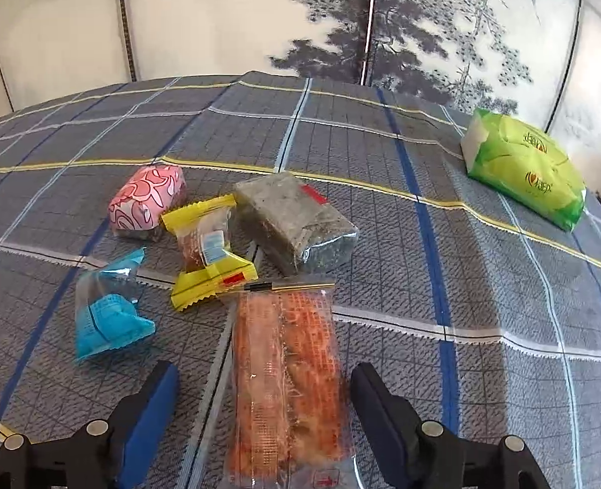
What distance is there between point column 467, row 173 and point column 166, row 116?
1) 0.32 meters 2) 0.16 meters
1
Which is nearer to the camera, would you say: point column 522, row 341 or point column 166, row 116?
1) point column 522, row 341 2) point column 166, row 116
1
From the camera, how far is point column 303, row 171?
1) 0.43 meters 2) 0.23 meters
2
